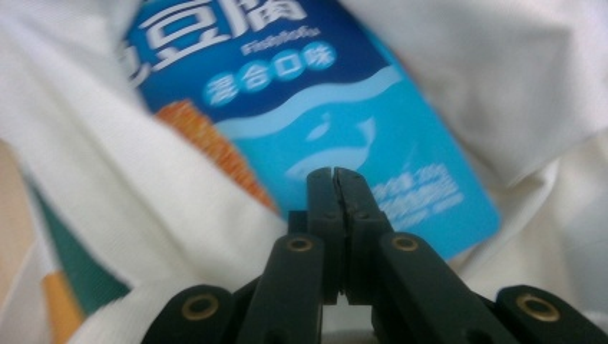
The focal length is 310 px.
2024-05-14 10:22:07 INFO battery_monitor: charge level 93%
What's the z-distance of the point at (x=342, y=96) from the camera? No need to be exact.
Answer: 5 inches
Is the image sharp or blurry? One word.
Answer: Blurry
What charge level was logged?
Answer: 93%
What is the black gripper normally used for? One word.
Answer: Grasping
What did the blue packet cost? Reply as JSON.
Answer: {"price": null, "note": "can't tell from the photo"}
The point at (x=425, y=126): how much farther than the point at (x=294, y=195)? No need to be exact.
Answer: 1 inch
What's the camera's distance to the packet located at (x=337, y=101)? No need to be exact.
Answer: 5 inches
